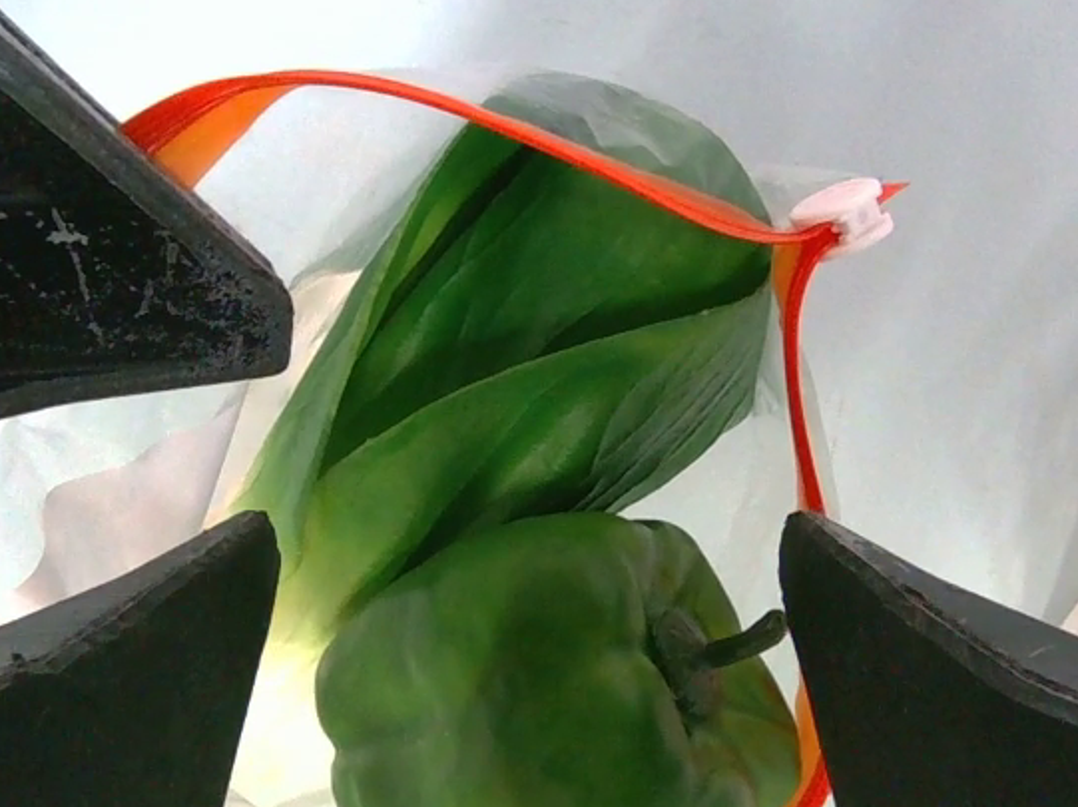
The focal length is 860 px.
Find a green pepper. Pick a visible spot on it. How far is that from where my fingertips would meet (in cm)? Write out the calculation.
Where the fingertips would meet: pixel (528, 533), depth ≈ 14.9 cm
Green pepper: pixel (556, 720), depth ≈ 13.7 cm
Forward = object depth - fingertip depth = 13.7 - 14.9 = -1.2 cm
Right of the fingertips ≈ 0.5 cm
Down from the fingertips ≈ 2.9 cm
Distance = √(forward² + right² + down²) = √((-1.2)² + 0.5² + 2.9²) = 3.2 cm
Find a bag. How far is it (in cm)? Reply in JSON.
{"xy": [80, 485], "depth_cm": 35.6}
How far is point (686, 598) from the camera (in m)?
0.162
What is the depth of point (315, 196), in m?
0.402
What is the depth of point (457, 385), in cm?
15.9
